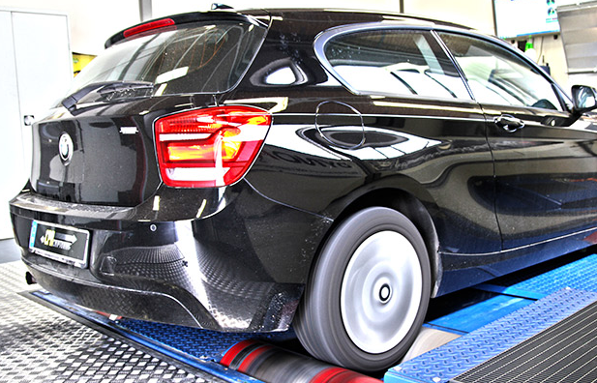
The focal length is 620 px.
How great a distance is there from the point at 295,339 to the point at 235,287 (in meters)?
0.75

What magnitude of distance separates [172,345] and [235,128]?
1076 millimetres

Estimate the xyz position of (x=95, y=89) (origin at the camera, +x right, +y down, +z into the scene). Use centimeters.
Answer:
(-74, -37, 234)

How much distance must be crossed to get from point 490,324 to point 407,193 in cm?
56

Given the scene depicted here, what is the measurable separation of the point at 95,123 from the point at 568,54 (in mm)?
4871

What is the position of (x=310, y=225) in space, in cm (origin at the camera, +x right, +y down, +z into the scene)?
(4, 11, 198)

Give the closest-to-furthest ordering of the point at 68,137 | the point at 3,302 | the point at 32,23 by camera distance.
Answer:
the point at 68,137 < the point at 3,302 < the point at 32,23

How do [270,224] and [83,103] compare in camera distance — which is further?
[83,103]

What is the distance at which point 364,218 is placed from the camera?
6.99ft

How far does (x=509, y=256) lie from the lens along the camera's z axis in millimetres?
2794

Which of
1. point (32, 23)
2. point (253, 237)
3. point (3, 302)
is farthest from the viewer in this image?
point (32, 23)

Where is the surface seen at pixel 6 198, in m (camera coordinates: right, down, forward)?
(-3.10, 0.08, 6.79)

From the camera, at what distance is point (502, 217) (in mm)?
2709

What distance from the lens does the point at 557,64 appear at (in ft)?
33.5

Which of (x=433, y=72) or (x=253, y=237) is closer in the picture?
(x=253, y=237)

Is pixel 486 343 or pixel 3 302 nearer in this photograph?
pixel 486 343

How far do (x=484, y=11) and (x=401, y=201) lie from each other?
9.34 meters

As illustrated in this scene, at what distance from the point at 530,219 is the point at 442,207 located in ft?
2.31

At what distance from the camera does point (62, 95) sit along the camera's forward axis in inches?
102

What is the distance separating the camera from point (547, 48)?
10.3 metres

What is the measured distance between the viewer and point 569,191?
3.15 meters

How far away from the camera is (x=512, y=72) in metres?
3.09

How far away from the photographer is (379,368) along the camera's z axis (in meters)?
2.24
